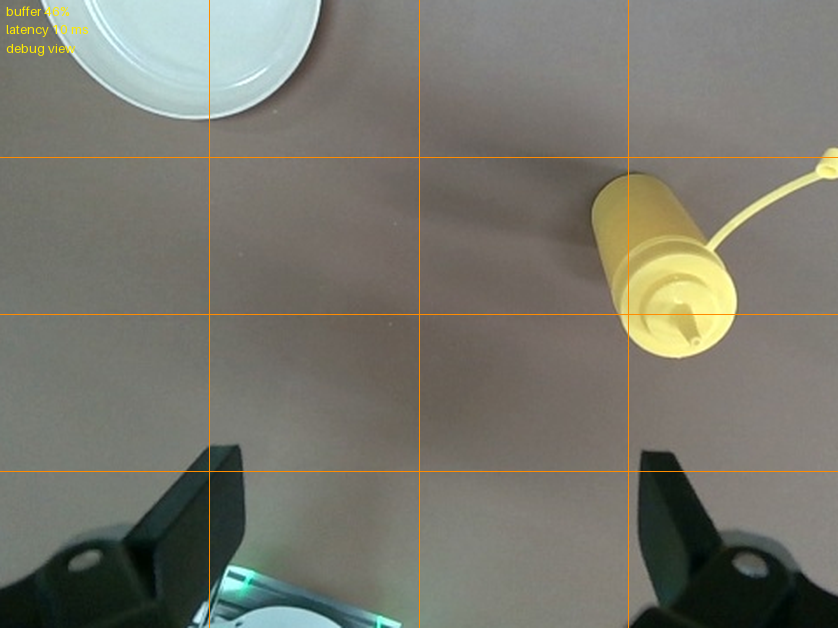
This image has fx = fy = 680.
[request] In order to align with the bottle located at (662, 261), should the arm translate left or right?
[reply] Right
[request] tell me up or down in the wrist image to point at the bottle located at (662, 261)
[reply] Up
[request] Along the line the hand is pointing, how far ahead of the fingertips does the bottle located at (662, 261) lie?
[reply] 7.8 inches
